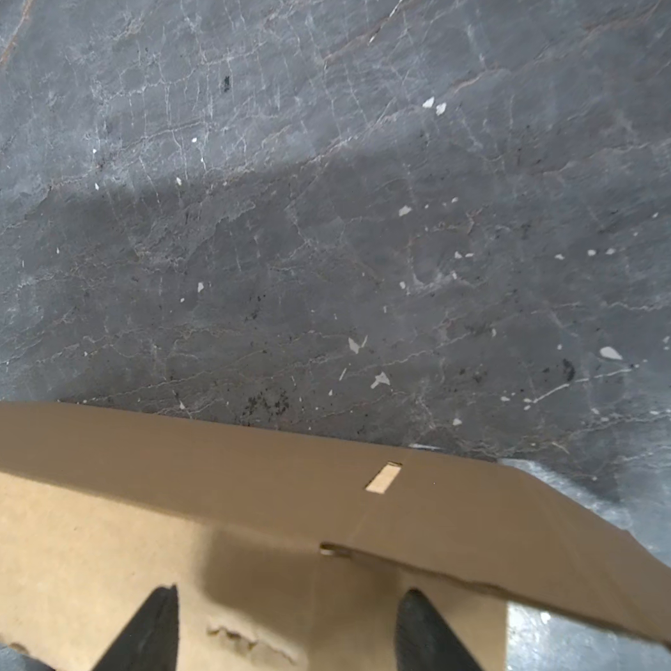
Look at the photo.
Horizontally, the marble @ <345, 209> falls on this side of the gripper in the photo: right
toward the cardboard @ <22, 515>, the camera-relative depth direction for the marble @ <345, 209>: closer
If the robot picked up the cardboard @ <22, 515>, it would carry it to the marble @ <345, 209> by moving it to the right in the frame.
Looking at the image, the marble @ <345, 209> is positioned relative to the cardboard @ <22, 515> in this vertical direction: up.
